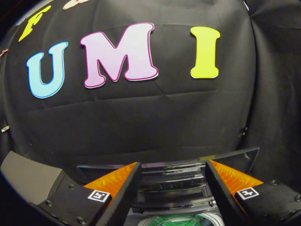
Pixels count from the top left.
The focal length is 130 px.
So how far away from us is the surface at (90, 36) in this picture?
47.1 cm
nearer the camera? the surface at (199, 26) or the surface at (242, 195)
the surface at (242, 195)
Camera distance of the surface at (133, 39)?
49.9 cm
